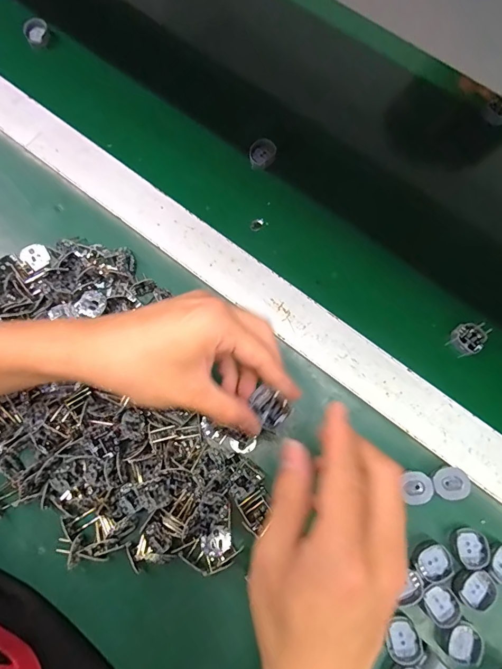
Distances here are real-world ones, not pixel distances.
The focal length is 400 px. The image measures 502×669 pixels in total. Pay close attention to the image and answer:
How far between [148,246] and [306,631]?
0.34 m

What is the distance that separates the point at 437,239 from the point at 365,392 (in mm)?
786

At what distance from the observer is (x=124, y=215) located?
1.321 ft

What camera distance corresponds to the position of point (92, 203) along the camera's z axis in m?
0.41

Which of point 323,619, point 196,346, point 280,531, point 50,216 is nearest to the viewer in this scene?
point 323,619

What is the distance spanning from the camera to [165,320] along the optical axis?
0.23m

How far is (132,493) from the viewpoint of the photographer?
1.038ft

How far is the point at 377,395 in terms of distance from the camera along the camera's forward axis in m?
0.36

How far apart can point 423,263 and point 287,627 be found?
39.22 inches

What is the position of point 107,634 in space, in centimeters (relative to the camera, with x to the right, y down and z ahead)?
(-11.0, 23.0, 30.8)

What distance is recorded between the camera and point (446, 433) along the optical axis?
0.35 meters

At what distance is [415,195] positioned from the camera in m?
0.99

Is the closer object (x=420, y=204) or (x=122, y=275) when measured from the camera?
(x=122, y=275)

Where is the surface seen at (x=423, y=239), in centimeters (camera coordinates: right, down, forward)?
(43.4, -23.9, 101.3)

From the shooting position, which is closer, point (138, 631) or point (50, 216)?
point (138, 631)

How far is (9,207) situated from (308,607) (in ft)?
1.43

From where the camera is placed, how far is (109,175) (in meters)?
0.42

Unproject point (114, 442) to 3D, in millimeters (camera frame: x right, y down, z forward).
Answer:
(-109, 86, 322)

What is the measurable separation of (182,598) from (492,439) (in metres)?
0.29

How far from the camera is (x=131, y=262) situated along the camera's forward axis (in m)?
0.38

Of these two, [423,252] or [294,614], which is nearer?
[294,614]

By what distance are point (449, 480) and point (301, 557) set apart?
19.4cm

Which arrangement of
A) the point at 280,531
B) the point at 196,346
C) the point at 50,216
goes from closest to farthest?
the point at 280,531 → the point at 196,346 → the point at 50,216
